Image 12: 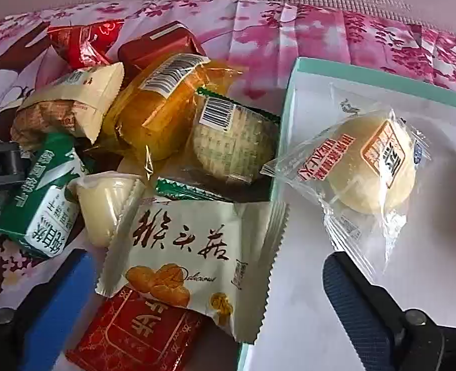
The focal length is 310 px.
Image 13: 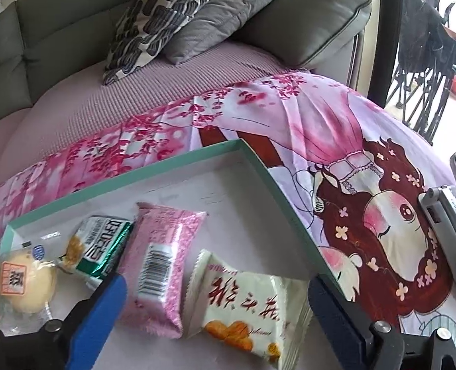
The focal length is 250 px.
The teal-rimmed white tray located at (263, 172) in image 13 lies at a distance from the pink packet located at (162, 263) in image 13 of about eleven centimetres.
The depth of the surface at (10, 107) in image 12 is twenty-three centimetres.
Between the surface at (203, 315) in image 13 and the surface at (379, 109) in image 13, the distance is thirty-eight centimetres.
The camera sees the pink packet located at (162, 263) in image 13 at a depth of fifteen centimetres.
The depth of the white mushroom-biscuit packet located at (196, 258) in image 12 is thirteen centimetres.
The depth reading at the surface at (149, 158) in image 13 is twenty-eight centimetres.
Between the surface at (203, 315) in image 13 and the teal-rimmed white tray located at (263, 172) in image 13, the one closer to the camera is the surface at (203, 315) in image 13.
